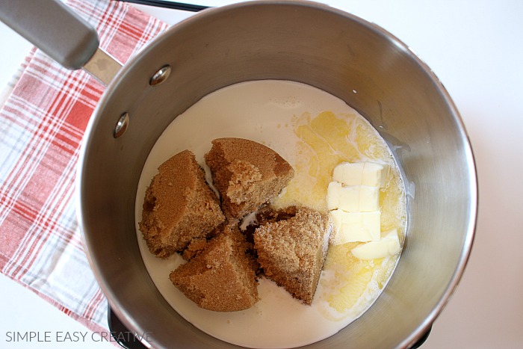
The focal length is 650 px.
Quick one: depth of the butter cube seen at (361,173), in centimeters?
42.2 cm
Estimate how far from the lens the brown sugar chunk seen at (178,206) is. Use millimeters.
398 mm
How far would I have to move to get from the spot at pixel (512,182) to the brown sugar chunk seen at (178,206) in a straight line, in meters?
0.222 m
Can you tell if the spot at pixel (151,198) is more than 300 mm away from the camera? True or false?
true
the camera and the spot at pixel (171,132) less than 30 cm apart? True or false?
false
